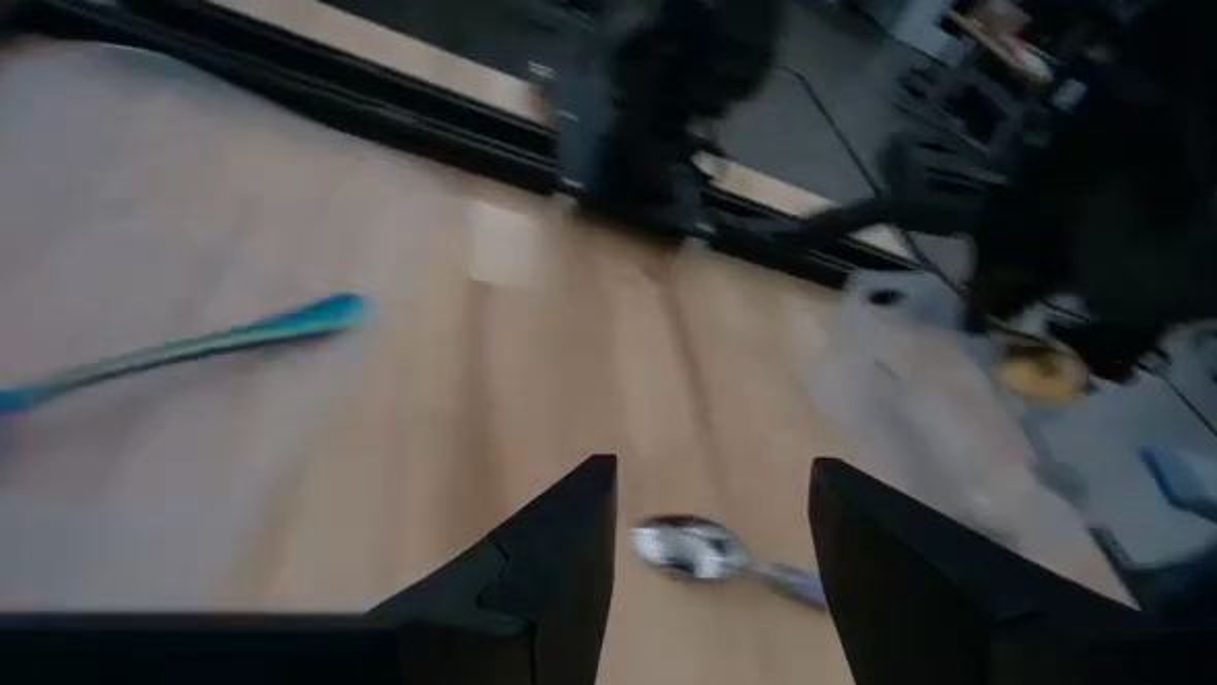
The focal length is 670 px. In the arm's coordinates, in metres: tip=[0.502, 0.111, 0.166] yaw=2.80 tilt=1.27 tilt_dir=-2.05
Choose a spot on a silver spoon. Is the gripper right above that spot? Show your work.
Silver spoon: pixel (692, 547)
Spot straight below the gripper: below the picture
Error right in the picture ≈ 0.072 m
Error up in the picture ≈ 0.125 m
Picture right, in the arm's axes = (cos(yaw), sin(yaw)) = (cos(2.80), sin(2.80)) = (-0.942, 0.335)
Picture up, in the arm's axes = (-sin(yaw), cos(yaw)) = (-0.335, -0.942)
Move = error right × picture right + error up × picture up = 0.072 × (-0.942, 0.335) + 0.125 × (-0.335, -0.942) = (-0.110, -0.094) m
New position = tip + move = (0.502, 0.111) + (-0.110, -0.094) = (0.392, 0.017) m
Length of the move = √((-0.110)² + (-0.094)²) = 0.145 m
Lined up (within 0.02 m)? 0.145 ≥ 0.02, so no
